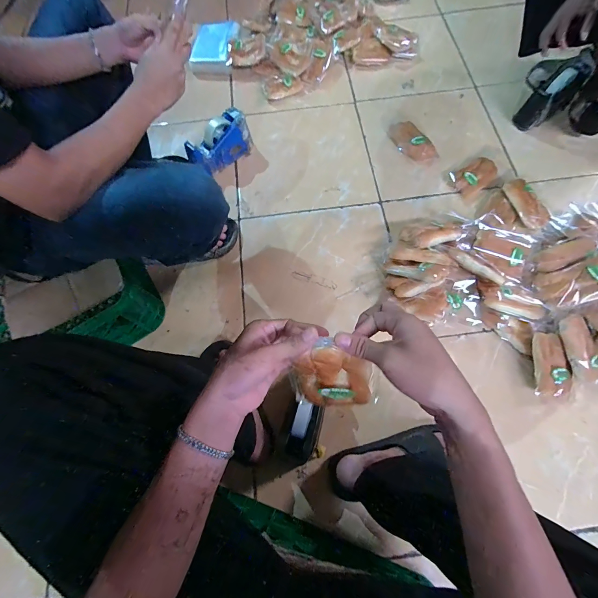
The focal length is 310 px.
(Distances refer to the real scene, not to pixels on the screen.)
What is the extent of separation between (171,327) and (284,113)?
77.7 cm

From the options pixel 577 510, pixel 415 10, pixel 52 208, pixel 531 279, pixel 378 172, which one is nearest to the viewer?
pixel 52 208

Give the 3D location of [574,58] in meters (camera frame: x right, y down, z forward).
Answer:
(0.828, -0.724, 0.928)

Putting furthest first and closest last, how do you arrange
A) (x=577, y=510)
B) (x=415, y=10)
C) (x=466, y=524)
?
1. (x=415, y=10)
2. (x=577, y=510)
3. (x=466, y=524)

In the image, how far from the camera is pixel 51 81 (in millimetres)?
599

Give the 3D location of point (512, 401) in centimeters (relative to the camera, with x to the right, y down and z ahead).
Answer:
(46.7, 22.4, 67.6)

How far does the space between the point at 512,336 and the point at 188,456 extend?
730mm

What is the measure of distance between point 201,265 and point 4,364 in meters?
0.54

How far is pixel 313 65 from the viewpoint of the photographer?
3.394ft

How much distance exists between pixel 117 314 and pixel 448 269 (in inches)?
28.93

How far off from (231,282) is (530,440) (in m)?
0.76

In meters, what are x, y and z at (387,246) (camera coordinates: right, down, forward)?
(0.233, -0.140, 0.814)

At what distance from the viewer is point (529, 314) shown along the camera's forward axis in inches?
28.15

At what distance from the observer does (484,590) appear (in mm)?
267

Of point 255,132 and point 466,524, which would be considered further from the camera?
point 255,132

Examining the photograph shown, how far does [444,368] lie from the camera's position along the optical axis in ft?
0.94

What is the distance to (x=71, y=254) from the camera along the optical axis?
0.63 meters

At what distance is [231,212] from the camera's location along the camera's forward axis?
0.87 metres

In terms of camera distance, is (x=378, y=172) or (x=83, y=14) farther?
(x=378, y=172)

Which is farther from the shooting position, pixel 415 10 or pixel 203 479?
pixel 415 10

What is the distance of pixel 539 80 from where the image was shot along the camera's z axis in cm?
97.7

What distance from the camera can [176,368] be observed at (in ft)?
1.40

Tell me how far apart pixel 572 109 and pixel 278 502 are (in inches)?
54.29
